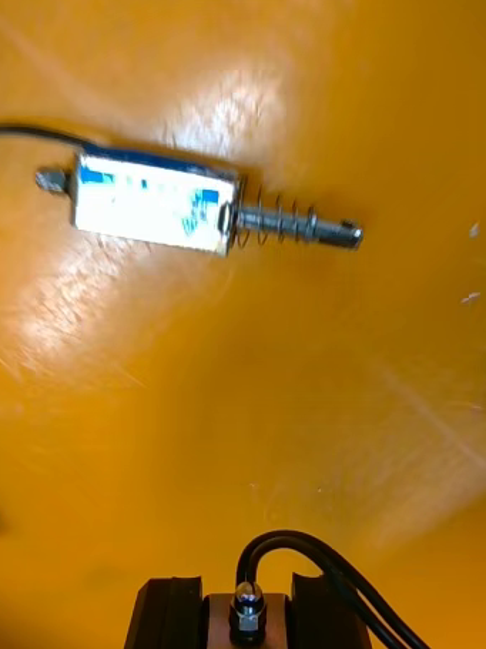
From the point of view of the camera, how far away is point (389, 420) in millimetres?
129

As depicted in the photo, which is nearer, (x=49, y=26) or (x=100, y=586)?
(x=49, y=26)

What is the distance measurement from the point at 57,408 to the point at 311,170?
8.2 cm

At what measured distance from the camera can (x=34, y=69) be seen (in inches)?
4.22

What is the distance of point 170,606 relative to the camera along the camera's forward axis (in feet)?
0.302

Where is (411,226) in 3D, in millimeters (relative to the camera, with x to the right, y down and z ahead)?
(34, -20, 112)

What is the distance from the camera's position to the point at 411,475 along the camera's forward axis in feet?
0.442

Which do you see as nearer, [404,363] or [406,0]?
[406,0]

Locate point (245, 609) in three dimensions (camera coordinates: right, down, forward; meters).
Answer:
(0.001, 0.049, 0.095)

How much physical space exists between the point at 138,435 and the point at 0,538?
0.056 m

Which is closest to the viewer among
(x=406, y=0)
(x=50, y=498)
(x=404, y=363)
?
(x=406, y=0)

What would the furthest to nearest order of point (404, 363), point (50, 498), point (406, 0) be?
1. point (50, 498)
2. point (404, 363)
3. point (406, 0)

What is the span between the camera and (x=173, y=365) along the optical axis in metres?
0.129

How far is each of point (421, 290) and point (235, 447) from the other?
0.188 ft

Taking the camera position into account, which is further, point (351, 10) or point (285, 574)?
point (285, 574)

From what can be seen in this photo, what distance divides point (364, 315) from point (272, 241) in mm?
25

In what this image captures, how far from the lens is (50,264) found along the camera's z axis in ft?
0.402

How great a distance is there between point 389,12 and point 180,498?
118mm

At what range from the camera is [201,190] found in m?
0.099

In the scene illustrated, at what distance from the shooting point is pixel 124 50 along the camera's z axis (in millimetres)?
104

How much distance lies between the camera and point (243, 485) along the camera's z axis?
14.1 centimetres

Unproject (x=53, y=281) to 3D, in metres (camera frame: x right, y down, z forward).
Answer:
(-0.042, -0.009, 0.124)

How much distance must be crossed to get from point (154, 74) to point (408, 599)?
0.144m
